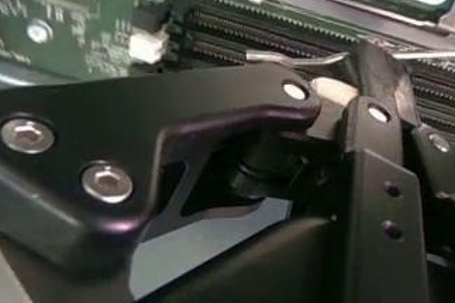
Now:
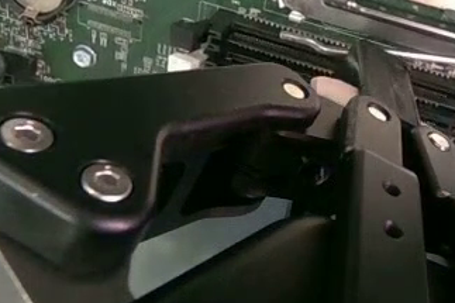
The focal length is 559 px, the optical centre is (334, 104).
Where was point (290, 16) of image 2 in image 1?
out of view
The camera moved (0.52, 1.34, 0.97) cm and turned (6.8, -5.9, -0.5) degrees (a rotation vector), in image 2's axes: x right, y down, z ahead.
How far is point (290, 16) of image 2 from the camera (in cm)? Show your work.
Same point in image 1: out of view, so can't triangulate
Estimated depth ≈ 16.1 cm
